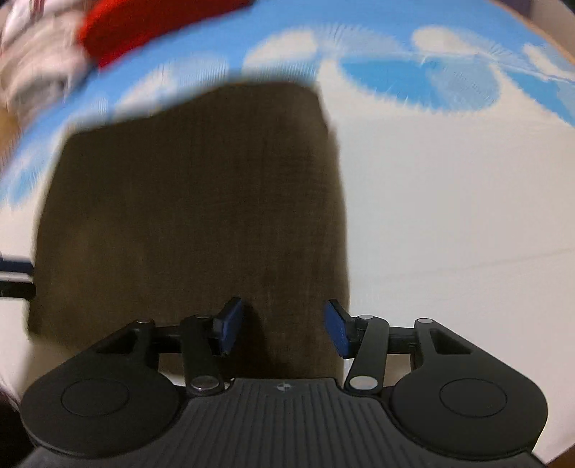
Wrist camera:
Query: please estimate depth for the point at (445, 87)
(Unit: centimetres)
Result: I'd estimate 27.0 centimetres.
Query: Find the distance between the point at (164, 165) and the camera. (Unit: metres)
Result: I'd estimate 0.208 metres.
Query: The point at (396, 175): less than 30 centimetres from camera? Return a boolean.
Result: True
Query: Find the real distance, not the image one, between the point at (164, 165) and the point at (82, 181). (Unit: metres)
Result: ~0.119 metres
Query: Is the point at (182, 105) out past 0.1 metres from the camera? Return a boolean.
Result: True
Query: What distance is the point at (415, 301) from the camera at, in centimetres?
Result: 17.8 centimetres.
